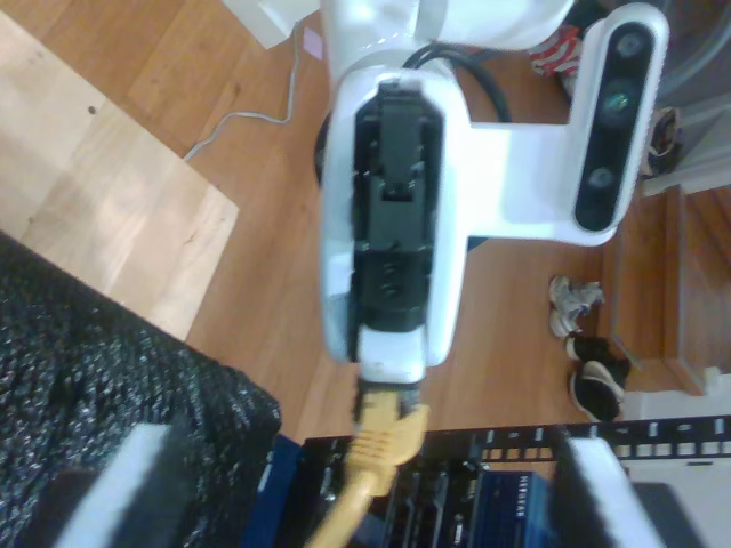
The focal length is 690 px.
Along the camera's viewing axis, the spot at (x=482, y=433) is 0.6 m out.
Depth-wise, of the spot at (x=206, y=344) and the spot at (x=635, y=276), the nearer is the spot at (x=206, y=344).
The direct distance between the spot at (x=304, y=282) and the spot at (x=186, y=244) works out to 1.2 m.
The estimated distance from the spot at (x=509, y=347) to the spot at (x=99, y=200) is 2.1 m.
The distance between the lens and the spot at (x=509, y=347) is 2.5 m.
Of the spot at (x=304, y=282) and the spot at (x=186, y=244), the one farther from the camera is the spot at (x=304, y=282).
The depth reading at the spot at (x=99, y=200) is 0.6 m.
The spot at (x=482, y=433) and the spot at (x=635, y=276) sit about 2.8 m from each other.
